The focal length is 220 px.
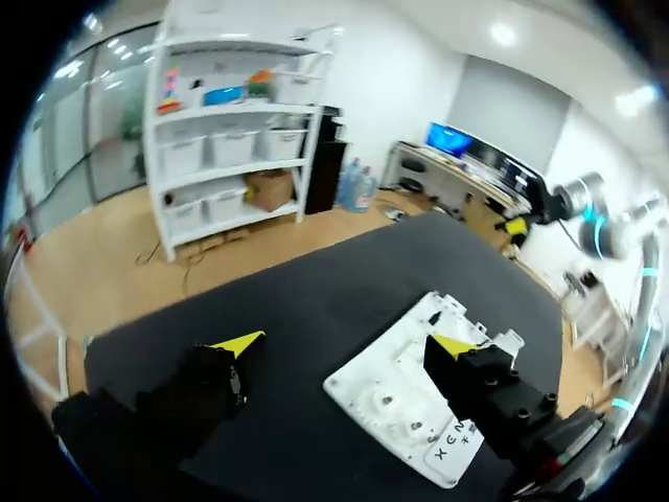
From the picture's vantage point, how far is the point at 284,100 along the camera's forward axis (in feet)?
3.64

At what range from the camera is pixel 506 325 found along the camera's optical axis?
0.41 metres

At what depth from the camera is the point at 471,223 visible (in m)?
1.63

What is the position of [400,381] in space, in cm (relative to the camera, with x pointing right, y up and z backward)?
(8.0, -17.8, -26.9)

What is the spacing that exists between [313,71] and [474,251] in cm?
171.1

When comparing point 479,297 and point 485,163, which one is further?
point 485,163

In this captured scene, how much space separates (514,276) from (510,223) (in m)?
0.39

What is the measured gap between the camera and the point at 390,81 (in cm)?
185.7

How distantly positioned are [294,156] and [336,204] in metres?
0.82

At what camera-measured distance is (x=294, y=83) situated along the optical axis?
104.5 cm

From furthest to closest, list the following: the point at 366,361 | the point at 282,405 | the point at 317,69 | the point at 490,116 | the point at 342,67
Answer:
the point at 490,116 > the point at 342,67 > the point at 317,69 > the point at 366,361 > the point at 282,405

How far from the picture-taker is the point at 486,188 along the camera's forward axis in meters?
1.92

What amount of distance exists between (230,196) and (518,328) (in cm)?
161.0

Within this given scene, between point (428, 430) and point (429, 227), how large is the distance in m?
0.62

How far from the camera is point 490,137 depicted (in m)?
2.32

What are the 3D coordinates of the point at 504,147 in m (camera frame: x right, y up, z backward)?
(2.255, 1.521, -2.228)

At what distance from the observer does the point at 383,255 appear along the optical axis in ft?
1.68

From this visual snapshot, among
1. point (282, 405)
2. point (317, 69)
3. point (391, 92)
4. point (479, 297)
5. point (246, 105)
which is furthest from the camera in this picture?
point (391, 92)

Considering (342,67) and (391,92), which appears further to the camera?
(391,92)

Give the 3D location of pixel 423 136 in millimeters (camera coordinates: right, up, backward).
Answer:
(1155, 1739, -2732)

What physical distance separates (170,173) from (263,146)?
645 millimetres

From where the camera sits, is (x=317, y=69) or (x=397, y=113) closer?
(x=317, y=69)

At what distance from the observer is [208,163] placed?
115.3 centimetres
